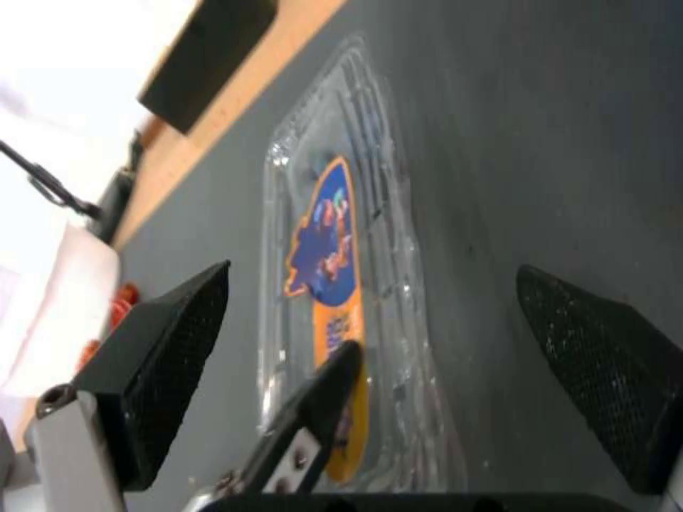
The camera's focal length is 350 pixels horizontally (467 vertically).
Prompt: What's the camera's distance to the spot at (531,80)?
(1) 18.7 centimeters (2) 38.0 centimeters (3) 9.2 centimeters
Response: (1)

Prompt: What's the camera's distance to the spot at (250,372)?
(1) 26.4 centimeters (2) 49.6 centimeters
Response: (1)

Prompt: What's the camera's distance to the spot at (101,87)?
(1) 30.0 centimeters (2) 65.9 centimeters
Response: (2)

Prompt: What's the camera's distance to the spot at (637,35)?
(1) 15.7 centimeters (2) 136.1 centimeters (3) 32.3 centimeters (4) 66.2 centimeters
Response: (1)

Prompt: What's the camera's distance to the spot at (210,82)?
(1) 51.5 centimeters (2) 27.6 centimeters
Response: (1)

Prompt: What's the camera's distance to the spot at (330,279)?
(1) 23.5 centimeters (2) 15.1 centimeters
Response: (1)

